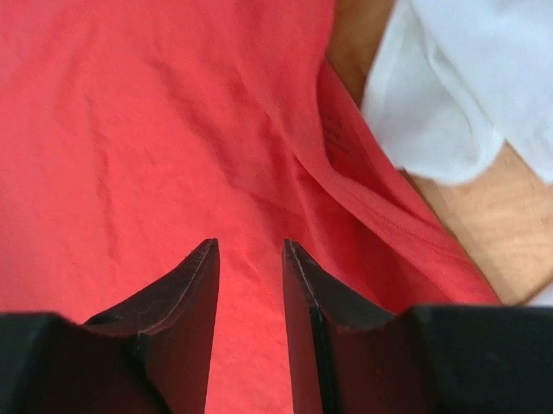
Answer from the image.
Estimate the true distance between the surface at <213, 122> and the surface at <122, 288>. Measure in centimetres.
17.9 centimetres.

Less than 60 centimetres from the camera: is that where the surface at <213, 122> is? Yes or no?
Yes.

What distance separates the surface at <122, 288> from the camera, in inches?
12.7 inches.

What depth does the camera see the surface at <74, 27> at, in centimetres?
26.9 centimetres.

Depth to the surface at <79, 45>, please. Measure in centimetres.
27.2 centimetres.

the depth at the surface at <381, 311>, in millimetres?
80 millimetres.

